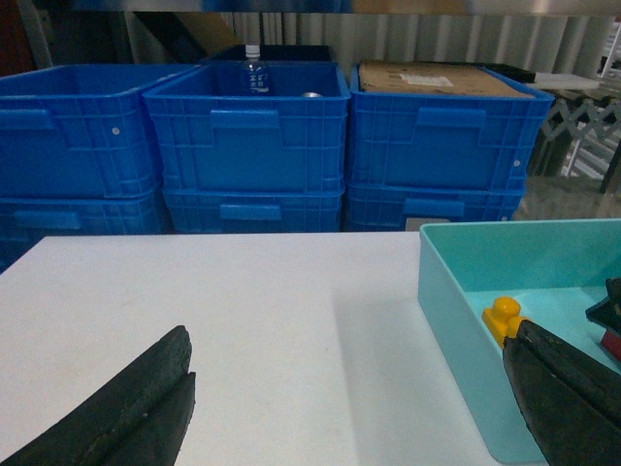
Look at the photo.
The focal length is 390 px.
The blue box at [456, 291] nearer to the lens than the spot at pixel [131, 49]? Yes.
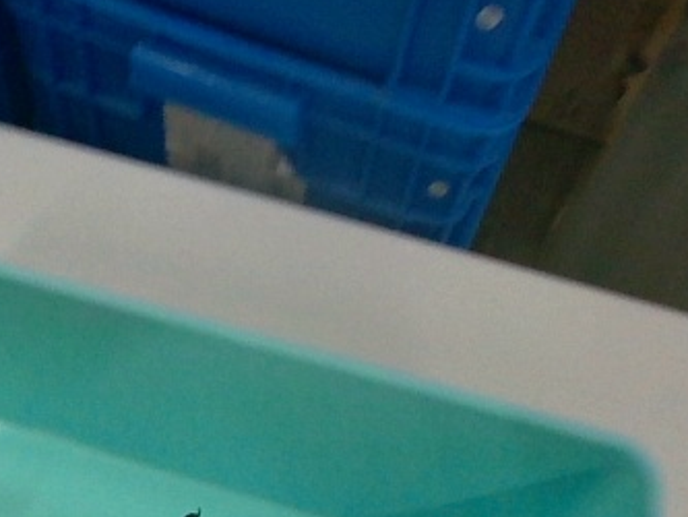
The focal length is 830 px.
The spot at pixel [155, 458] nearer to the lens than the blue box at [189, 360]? No.
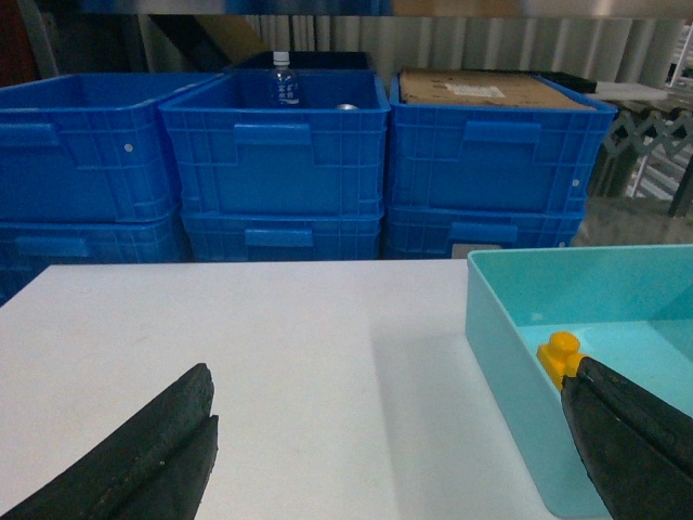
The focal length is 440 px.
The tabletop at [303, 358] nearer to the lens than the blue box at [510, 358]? No.
